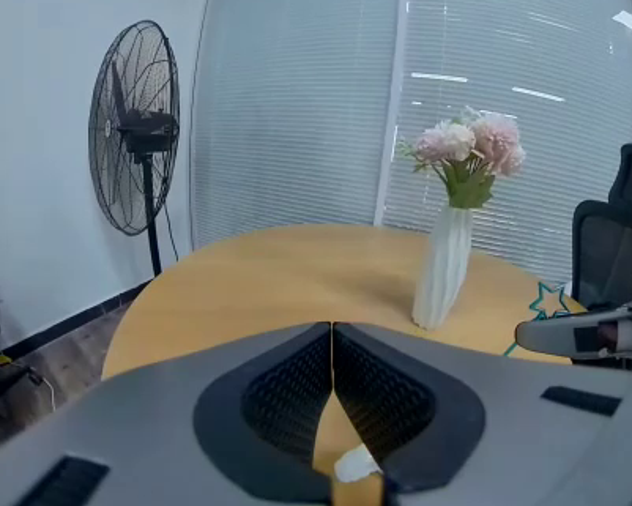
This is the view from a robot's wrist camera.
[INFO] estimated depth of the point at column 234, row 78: 976 millimetres
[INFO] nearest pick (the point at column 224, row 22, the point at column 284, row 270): The point at column 284, row 270
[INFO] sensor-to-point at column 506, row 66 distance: 550 millimetres
